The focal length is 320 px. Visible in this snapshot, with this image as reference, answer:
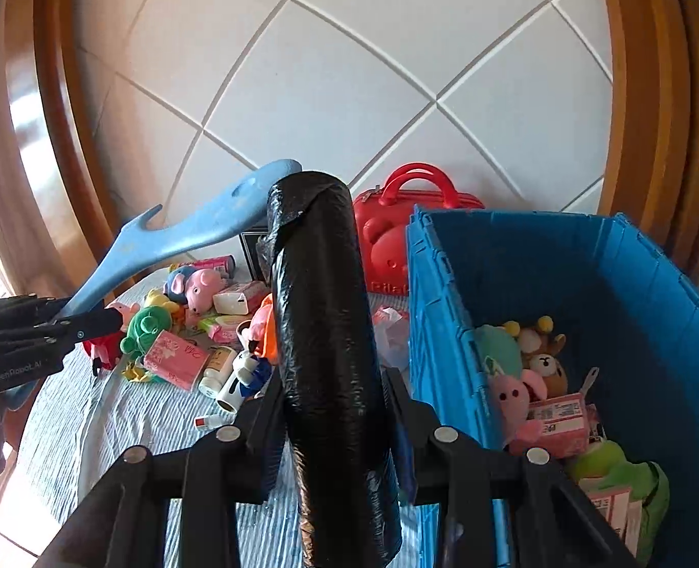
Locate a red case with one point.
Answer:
[401,235]

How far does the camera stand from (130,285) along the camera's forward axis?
3.240ft

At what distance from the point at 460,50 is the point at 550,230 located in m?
0.439

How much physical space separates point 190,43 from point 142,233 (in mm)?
755

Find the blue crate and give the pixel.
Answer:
(641,297)

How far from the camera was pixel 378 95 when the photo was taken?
624mm

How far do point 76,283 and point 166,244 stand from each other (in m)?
1.374

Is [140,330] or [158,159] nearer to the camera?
[140,330]

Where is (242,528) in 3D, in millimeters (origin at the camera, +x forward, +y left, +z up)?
(350, 157, -369)

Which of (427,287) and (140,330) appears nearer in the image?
(427,287)

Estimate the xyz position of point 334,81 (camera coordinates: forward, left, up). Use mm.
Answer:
(616, 28, 467)

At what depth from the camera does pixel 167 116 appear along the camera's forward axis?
70.4cm

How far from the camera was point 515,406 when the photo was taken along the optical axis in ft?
0.905

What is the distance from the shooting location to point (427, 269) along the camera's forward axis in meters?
0.336

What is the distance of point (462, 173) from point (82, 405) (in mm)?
1103

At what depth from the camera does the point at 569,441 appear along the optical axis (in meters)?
0.296

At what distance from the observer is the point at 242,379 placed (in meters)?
0.456

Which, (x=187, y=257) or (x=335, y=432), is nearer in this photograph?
(x=335, y=432)

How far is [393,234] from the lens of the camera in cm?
63.8
